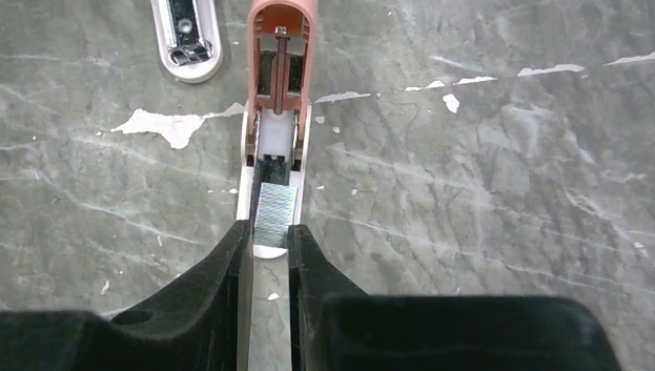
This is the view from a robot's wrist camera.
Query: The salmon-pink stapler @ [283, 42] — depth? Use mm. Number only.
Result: 151
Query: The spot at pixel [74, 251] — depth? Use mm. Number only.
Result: 195
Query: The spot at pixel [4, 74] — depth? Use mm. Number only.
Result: 196
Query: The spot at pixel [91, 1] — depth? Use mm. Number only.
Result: 200
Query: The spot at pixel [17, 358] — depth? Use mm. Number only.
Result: 30
